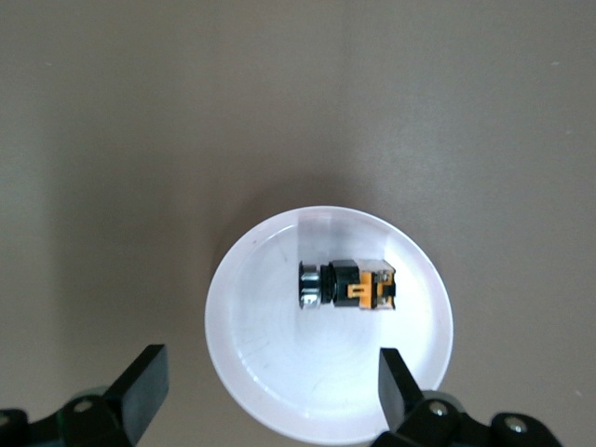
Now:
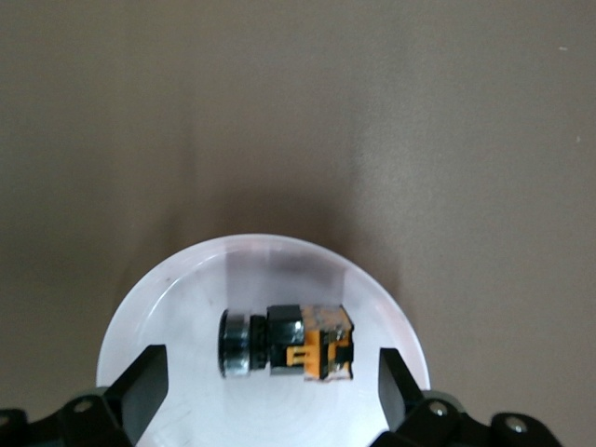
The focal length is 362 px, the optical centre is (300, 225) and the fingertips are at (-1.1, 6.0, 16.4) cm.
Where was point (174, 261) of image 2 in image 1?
[260, 228]
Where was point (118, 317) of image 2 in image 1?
[220, 270]
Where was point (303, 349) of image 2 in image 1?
[359, 286]
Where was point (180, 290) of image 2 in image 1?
[263, 250]
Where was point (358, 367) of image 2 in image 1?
[398, 301]
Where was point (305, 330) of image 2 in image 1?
[360, 273]
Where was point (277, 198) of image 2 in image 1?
[335, 180]
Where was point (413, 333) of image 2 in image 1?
[440, 281]
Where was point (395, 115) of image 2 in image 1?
[425, 117]
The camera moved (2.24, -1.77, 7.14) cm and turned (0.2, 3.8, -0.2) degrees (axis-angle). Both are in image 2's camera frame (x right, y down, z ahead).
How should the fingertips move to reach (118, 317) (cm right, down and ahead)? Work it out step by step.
Same point in image 1: (220, 270)
Lens distortion: small
Without the rotation = (220, 270) rotated by (-0.2, -3.8, 0.2) degrees = (194, 272)
Shift in x = 194 - 118 = 76 px
Pixels from centre = 194 - 300 = -106 px
Depth = (focal length * move right - pixels from centre * move ahead) / shift = (362 * 2.24 - (-106) * 7.14) / 76 = (810.88 - (-756.84)) / 76 = 1567.72 / 76 = 20.6 cm
Right of the camera = (x - centre x) * depth / focal length = (118 - 300) * 20.6 / 362 = -10.4 cm
Down from the camera = (y - centre y) * depth / focal length = (317 - 225) * 20.6 / 362 = 5.2 cm
Offset = (right, down, depth) - fingertips = (-10.4, 5.2, 20.6) - (-1.1, 6.0, 16.4) = (-9.3, -0.8, 4.2) cm
Between the fingers? no
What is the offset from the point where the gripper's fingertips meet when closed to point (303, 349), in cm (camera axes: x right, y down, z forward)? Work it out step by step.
Same point in image 1: (359, 286)
Lens distortion: small
Without the rotation = (359, 286) rotated by (-0.2, -3.8, 0.2) degrees = (334, 287)
Shift in y = 287 - 349 = -62 px
Pixels from centre = 287 - 225 = 62 px
Depth = (focal length * move down - pixels from centre * move ahead) / shift = (362 * (-1.77) - 62 * 7.14) / (-62) = (-640.74 - 442.68) / (-62) = -1083.42 / (-62) = 17.5 cm
Right of the camera = (x - centre x) * depth / focal length = (303 - 300) * 17.5 / 362 = 0.1 cm
Down from the camera = (y - centre y) * depth / focal length = (349 - 225) * 17.5 / 362 = 6.0 cm
Offset = (right, down, depth) - fingertips = (0.1, 6.0, 17.5) - (-1.1, 6.0, 16.4) = (1.2, 0.0, 1.1) cm
Between the fingers? maybe
